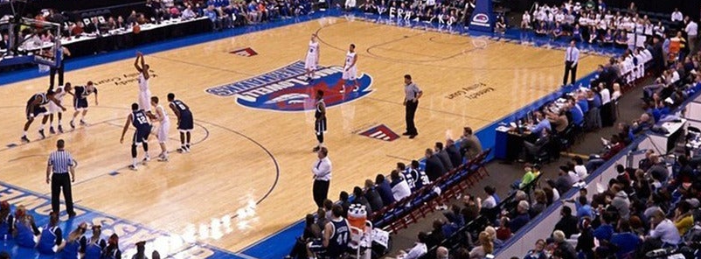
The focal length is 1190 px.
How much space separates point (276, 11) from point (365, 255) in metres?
22.5

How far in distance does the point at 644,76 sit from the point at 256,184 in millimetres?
13369

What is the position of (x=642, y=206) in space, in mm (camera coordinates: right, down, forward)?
(3809, 993, 15642)

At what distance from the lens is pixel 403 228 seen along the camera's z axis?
18.0m

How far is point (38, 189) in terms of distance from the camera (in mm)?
19344

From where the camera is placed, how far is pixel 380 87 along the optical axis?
28169 mm

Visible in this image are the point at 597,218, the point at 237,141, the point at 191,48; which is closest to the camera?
the point at 597,218

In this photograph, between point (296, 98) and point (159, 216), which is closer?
point (159, 216)

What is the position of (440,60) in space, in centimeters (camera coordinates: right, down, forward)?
(240, -184, 3196)

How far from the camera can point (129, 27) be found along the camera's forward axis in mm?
32414

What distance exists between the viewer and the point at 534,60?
32.2 meters

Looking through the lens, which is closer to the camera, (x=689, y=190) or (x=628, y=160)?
(x=689, y=190)

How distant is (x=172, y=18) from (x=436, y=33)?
811 centimetres

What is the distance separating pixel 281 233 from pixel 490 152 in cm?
586

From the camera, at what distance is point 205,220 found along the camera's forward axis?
1820 centimetres

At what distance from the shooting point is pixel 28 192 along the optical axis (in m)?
19.2

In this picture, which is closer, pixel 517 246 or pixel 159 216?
pixel 517 246

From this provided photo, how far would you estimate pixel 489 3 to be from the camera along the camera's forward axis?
37529mm

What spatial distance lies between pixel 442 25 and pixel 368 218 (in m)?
21.2

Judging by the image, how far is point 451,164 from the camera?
788 inches

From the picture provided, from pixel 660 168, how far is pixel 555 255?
167 inches

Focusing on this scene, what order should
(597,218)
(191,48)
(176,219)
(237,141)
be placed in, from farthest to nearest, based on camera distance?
(191,48) > (237,141) > (176,219) > (597,218)

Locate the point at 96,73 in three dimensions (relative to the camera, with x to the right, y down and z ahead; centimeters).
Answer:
(-610, -135, 2852)
